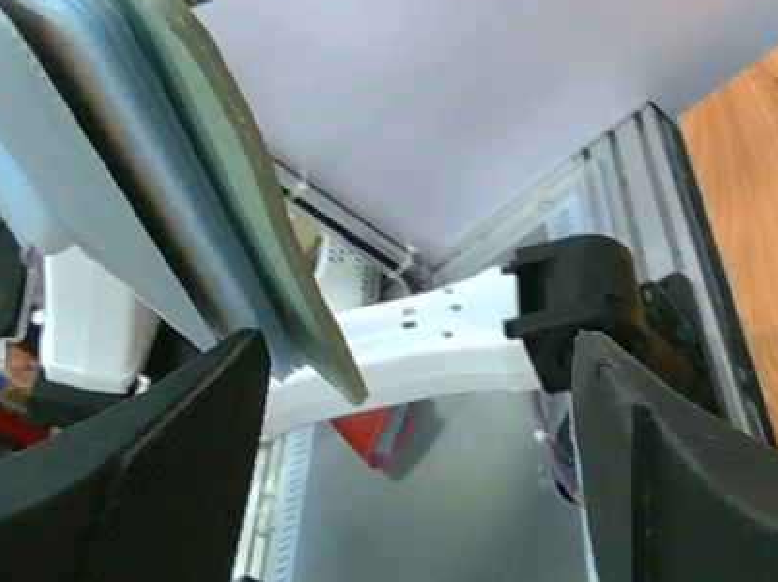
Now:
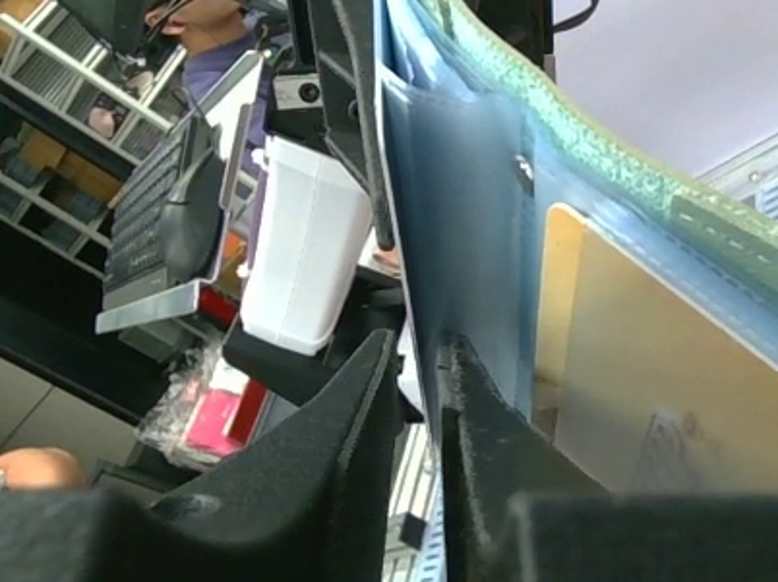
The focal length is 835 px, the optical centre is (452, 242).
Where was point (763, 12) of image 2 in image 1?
[534, 56]
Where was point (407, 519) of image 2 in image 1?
out of view
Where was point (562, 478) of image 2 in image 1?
on the gripper
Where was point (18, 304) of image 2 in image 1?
out of view
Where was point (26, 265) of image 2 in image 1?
out of view
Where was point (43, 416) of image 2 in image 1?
out of view
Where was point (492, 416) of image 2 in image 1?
on the gripper
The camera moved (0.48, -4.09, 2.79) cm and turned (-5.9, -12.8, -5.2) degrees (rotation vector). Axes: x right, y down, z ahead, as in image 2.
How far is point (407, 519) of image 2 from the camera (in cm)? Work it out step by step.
In image 1: out of view, so can't triangulate
Depth: about 80.9 cm
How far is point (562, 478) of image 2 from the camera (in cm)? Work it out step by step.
In image 1: it moves with the camera, so can't triangulate
Depth: about 8.3 cm
